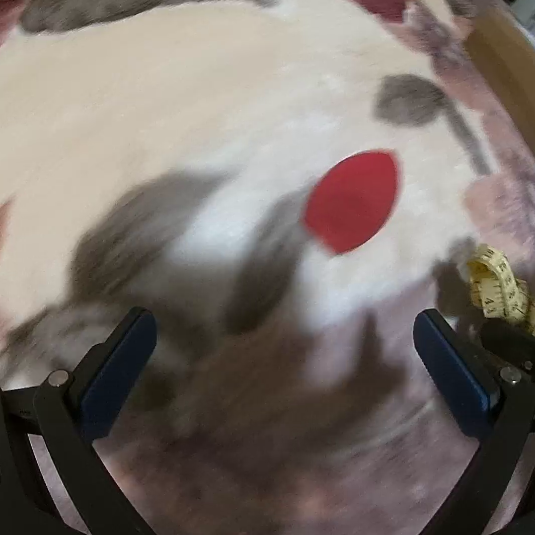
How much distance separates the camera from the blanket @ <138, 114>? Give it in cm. 15.2 centimeters.
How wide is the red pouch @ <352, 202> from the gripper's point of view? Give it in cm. My estimate is 3.9 centimeters.
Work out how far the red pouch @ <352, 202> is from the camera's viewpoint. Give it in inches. I'd say 5.5 inches.
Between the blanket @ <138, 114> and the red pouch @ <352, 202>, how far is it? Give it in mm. Roughly 125 millimeters in a straight line.
